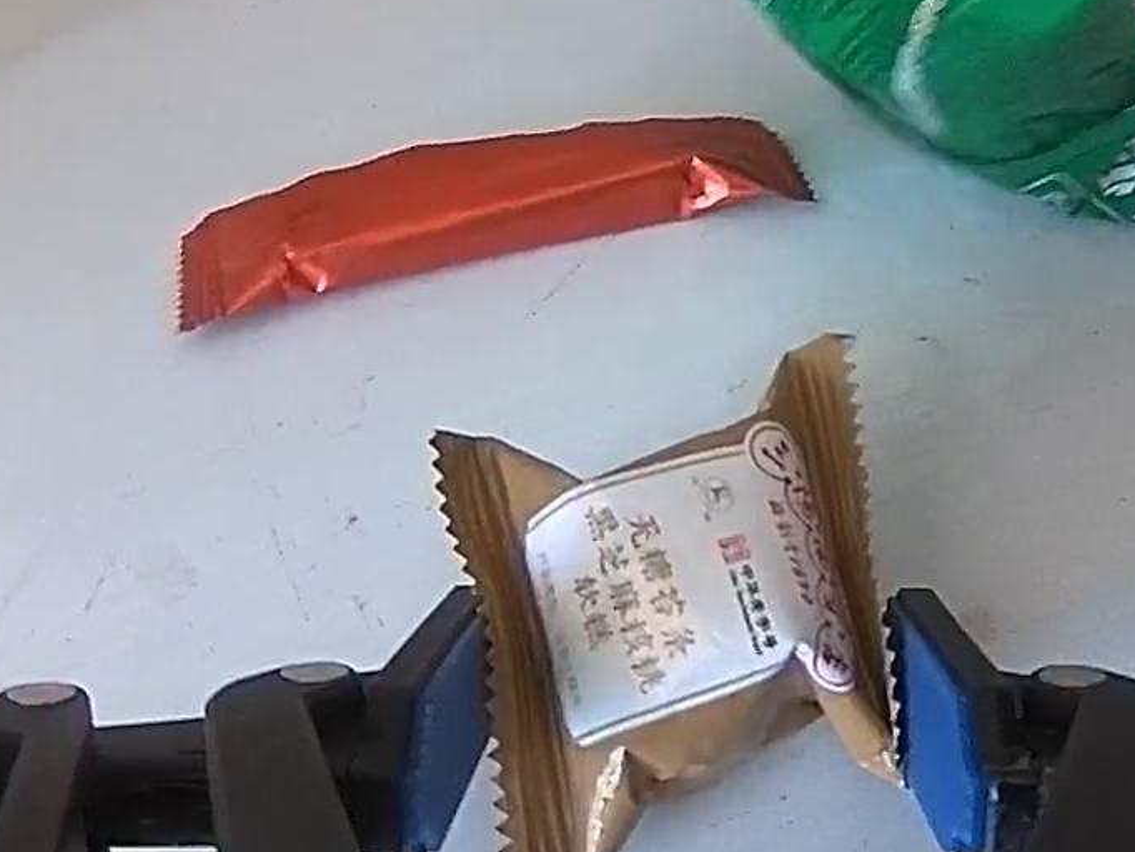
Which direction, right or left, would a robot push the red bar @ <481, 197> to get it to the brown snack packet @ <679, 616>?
right

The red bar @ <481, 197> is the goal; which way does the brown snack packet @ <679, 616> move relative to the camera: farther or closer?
farther

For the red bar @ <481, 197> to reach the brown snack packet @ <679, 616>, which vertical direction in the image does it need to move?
down

